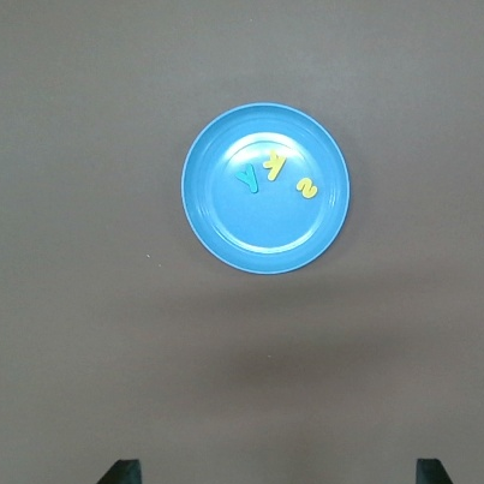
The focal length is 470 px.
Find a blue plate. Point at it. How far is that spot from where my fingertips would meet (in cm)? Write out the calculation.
Where the fingertips would meet: at (280, 469), depth ≈ 16.4 cm
Blue plate: at (264, 183), depth ≈ 56.1 cm
Forward = object depth - fingertip depth = 56.1 - 16.4 = 39.7 cm
Right of the fingertips ≈ -4.4 cm
Down from the fingertips ≈ -19.5 cm
Total distance = √(forward² + right² + down²) = √(39.7² + (-4.4)² + (-19.5)²) = 44.4 cm
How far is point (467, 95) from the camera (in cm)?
54.9
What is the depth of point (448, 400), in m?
0.642
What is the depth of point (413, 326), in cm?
61.6
